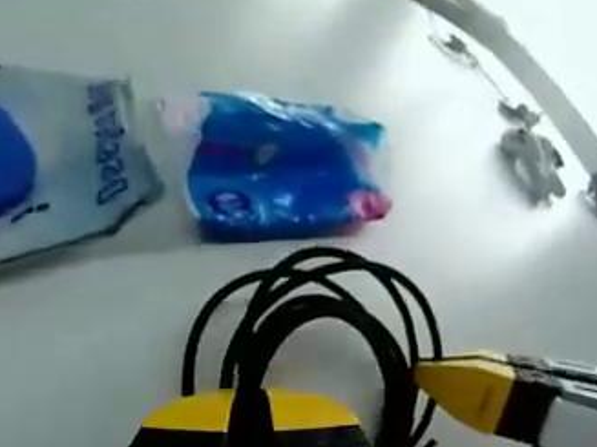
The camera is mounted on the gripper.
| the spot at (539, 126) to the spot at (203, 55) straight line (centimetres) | 111.9 |
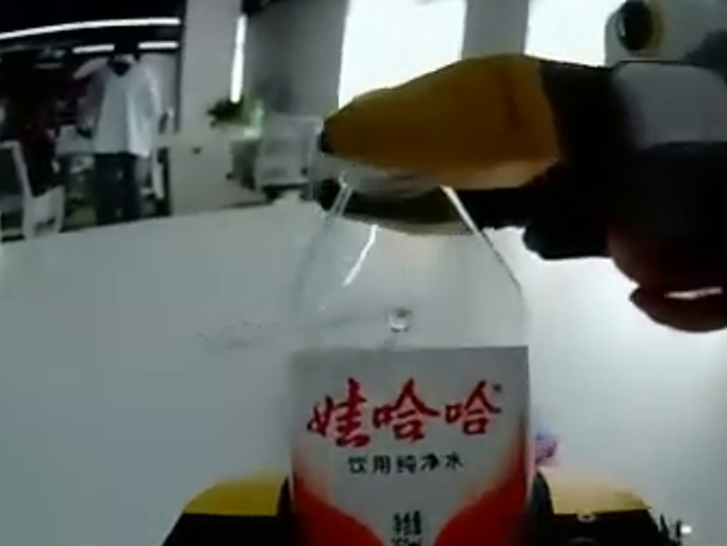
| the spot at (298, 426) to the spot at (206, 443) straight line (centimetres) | 29.4 |
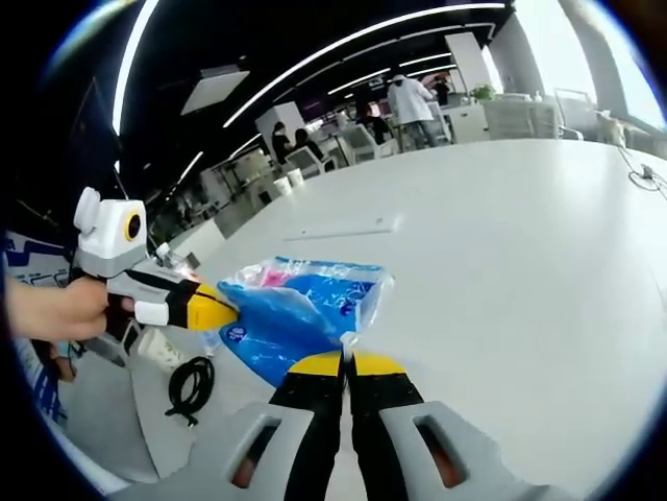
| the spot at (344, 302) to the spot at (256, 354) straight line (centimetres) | 8.2 |
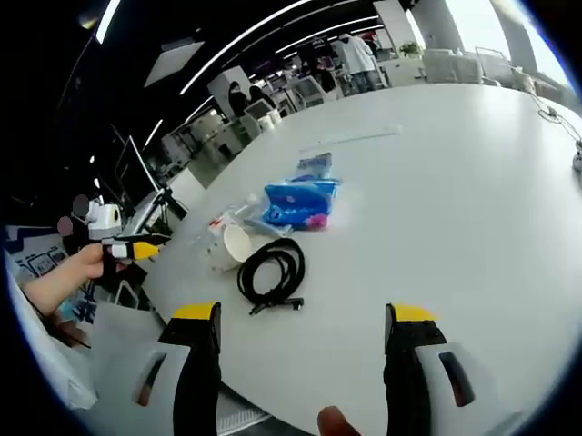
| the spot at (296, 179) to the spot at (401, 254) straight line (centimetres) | 26.8 |
